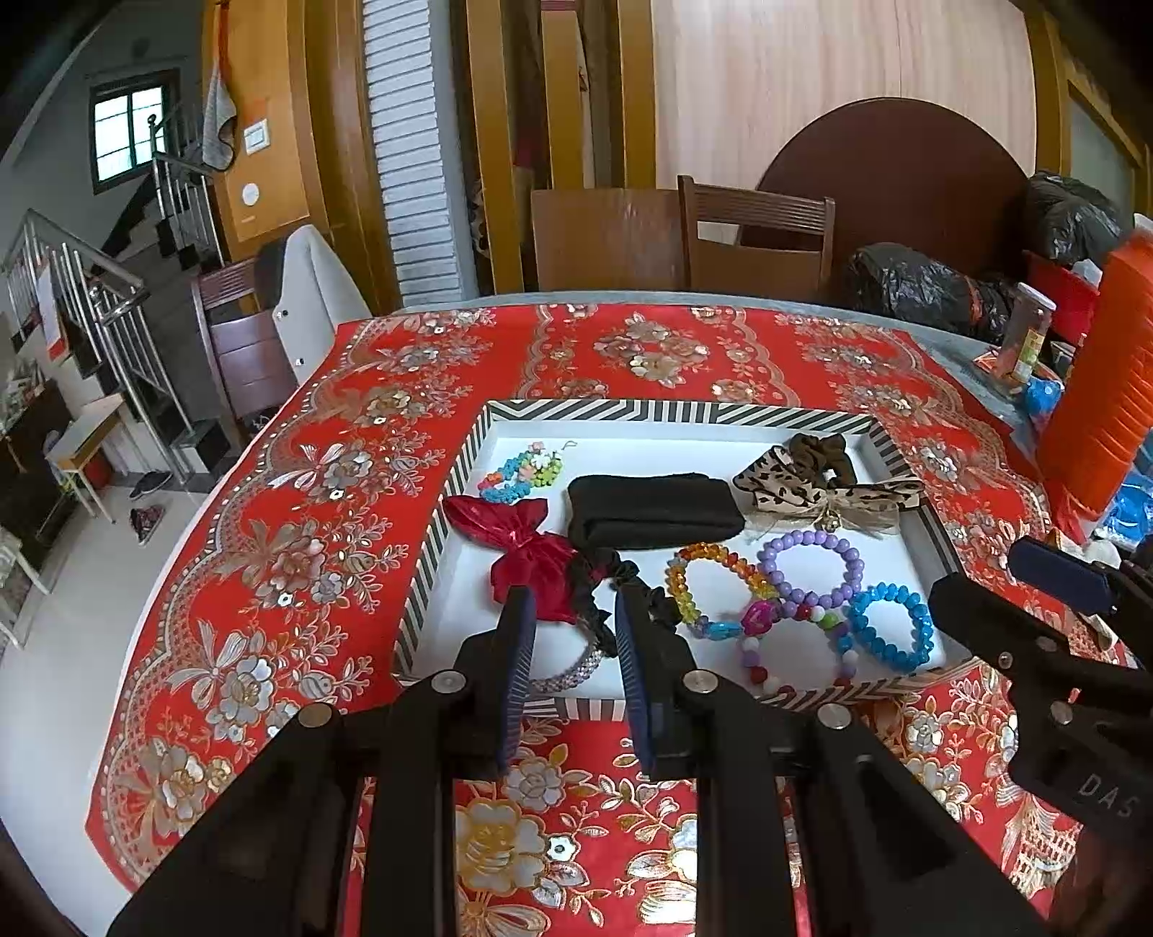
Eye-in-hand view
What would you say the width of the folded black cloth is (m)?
0.04 meters.

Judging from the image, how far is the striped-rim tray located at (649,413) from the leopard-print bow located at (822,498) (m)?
0.14 meters.

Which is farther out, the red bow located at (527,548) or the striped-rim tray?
The striped-rim tray.

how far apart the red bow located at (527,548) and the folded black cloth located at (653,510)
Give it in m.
0.08 meters.

